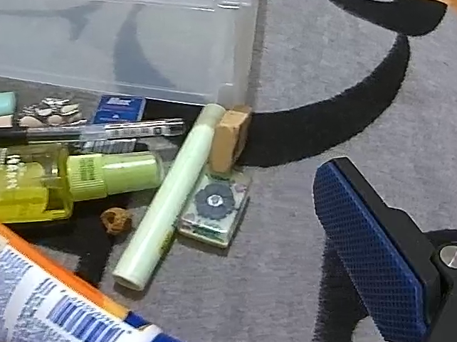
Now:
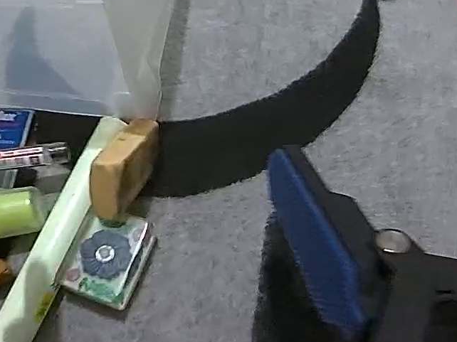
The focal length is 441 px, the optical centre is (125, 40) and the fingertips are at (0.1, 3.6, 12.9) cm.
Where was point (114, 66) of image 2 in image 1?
[219, 66]
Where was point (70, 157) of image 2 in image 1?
[184, 131]
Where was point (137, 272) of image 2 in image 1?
[237, 219]
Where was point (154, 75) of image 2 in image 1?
[245, 77]
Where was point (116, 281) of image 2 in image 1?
[224, 222]
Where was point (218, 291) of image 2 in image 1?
[296, 237]
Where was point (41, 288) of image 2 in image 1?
[164, 228]
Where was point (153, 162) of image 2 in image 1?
[245, 140]
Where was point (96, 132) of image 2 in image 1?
[202, 115]
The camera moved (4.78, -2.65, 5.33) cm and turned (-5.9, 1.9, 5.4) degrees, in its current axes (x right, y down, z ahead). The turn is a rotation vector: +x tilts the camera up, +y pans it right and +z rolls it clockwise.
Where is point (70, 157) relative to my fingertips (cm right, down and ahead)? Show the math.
Same point in image 1: (184, 131)
Lens distortion: small
With the camera's turn undone = (184, 131) rotated by (5.9, -1.9, -5.4) degrees = (174, 79)
Parallax in x = 174 − 70 = 104 px
Pixels from centre = 174 − 125 = 49 px
Depth = (focal length × move right − pixels from centre × move ahead) ÷ parallax = (441 × 4.78 − 49 × 5.33) ÷ 104 = (2107.98 − 261.17) ÷ 104 = 1846.81 ÷ 104 = 17.8 cm
Right of the camera ≈ -2.3 cm
Down from the camera ≈ 4.9 cm
Offset = (right, down, depth) − fingertips = (-2.3, 4.9, 17.8) − (0.1, 3.6, 12.9) = (-2.4, 1.3, 4.9) cm
Would closing now pinch that exact spot? no
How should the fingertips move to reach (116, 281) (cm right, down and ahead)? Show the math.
Same point in image 1: (224, 222)
Lens distortion: too large to triangulate
Depth by eye ≈ 13.7 cm
Right of the camera ≈ -0.3 cm
Down from the camera ≈ 8.4 cm
Offset = (right, down, depth) − fingertips = (-0.3, 8.4, 13.7) − (0.1, 3.6, 12.9) = (-0.4, 4.8, 0.8) cm
Would closing now pinch that exact spot? no
